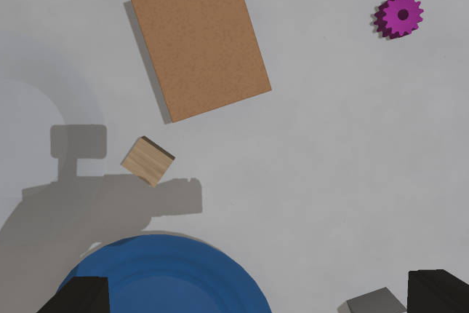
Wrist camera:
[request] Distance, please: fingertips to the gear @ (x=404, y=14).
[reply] 13.1 inches
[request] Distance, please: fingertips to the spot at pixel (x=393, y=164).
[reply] 12.5 inches
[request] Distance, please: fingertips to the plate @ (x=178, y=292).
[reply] 12.1 inches
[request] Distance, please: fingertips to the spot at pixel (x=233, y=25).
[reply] 10.2 inches
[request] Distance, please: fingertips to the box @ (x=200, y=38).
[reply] 10.1 inches
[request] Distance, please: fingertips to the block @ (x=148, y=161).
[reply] 10.3 inches
